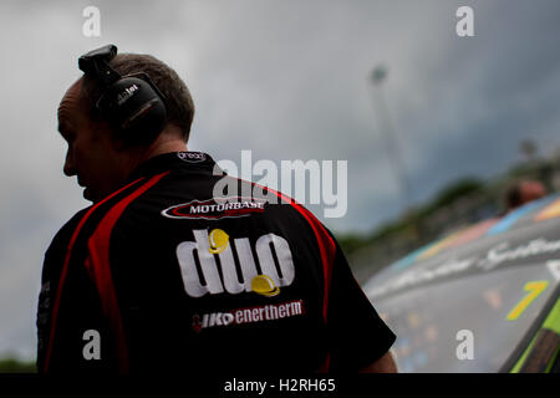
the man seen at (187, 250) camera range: 43.1in
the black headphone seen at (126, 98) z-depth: 47.5in
